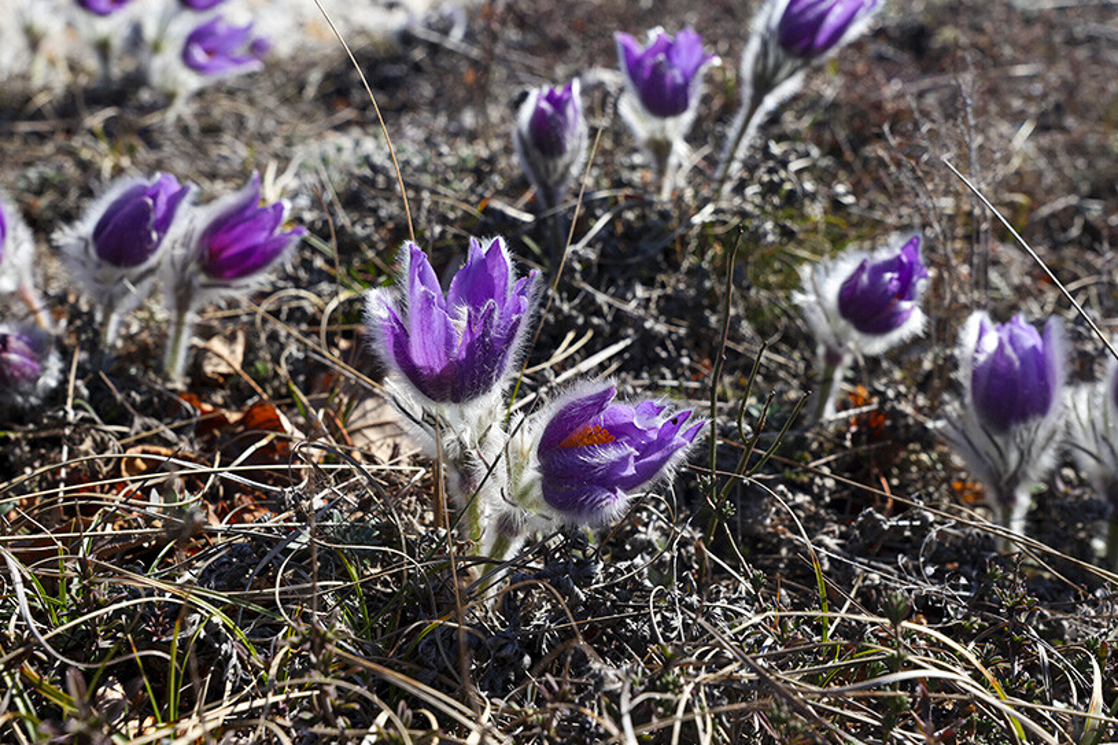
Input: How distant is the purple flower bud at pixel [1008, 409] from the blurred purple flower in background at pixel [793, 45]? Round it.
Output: Approx. 21 centimeters.
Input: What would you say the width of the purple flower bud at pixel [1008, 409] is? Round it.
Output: Approx. 4 centimeters.
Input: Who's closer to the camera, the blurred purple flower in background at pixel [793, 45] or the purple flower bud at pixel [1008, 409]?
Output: The purple flower bud.
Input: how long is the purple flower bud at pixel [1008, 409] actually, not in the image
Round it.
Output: Approx. 7 centimeters.
